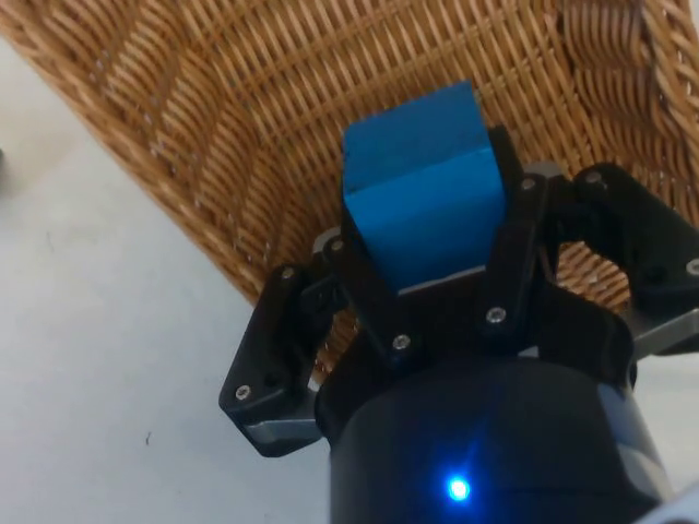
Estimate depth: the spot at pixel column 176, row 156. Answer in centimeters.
25 cm
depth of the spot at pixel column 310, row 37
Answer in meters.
0.26 m
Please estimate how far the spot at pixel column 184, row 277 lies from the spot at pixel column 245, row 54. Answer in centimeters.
14 cm
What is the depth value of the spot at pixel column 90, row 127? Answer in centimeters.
23 cm
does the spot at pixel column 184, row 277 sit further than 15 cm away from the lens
Yes
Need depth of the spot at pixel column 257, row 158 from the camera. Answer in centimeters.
29 cm
